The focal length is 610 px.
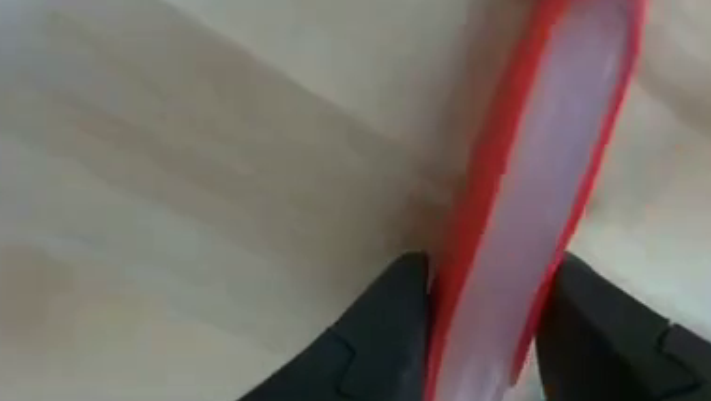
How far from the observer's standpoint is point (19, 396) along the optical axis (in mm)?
115

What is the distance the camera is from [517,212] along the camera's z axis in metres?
0.093

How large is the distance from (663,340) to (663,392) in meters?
0.012

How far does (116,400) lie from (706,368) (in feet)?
0.323

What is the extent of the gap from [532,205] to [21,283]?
0.085 metres

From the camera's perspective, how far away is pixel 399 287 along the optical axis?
0.288 feet

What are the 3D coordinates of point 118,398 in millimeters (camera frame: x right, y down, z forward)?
(-42, 35, 116)

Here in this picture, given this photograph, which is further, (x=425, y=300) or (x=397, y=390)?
(x=425, y=300)

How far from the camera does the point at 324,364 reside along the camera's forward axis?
0.067 meters

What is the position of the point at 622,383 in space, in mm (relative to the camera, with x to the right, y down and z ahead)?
(29, 20, 64)

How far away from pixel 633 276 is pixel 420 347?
60 millimetres

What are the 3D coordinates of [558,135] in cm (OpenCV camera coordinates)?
(3.2, -1.0, 9.1)

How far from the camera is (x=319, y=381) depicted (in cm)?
6.4

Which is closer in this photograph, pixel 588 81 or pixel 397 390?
pixel 397 390

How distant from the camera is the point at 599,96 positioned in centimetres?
9.0

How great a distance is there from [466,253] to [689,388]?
1.73 inches

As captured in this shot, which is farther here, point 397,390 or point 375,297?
point 375,297

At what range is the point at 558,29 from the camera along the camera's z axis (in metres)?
0.088

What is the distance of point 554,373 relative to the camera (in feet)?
0.287

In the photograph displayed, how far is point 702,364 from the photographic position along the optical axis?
0.201 ft
